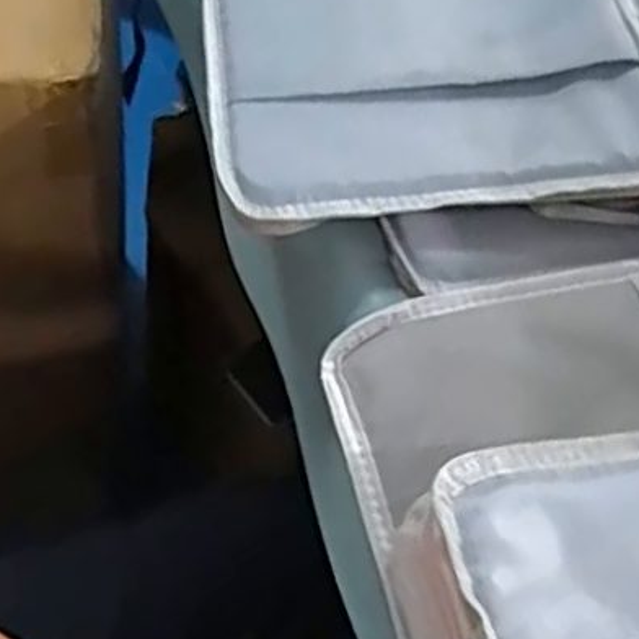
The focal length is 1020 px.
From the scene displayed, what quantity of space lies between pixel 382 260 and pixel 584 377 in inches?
4.22

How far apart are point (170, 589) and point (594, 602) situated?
30.1cm

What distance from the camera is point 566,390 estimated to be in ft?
1.385

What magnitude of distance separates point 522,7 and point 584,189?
11.7 centimetres

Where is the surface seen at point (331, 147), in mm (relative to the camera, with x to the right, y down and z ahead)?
(6, -81, 473)

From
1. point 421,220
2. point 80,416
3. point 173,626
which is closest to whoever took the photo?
point 421,220

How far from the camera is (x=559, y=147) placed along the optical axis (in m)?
0.479

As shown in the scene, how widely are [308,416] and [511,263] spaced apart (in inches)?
4.77

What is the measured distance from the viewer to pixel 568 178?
467mm

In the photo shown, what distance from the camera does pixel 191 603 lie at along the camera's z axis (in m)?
0.582

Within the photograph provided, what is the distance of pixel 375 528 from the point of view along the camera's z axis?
396 millimetres

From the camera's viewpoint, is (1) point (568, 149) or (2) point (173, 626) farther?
(2) point (173, 626)

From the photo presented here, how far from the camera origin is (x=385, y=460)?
0.407 m

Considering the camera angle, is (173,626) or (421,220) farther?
(173,626)

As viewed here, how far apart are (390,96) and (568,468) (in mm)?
211

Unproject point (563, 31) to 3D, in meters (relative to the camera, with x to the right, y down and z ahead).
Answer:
(0.124, -0.146, 0.508)

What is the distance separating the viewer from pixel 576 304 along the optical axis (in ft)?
1.458

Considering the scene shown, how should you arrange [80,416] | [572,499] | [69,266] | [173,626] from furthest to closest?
[80,416] > [69,266] > [173,626] > [572,499]

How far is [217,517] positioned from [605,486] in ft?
0.985

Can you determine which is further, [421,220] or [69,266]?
[69,266]

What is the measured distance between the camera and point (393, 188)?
0.466 metres

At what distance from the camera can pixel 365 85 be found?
1.629ft

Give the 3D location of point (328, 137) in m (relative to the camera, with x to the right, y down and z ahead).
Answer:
(0.004, -0.086, 0.476)
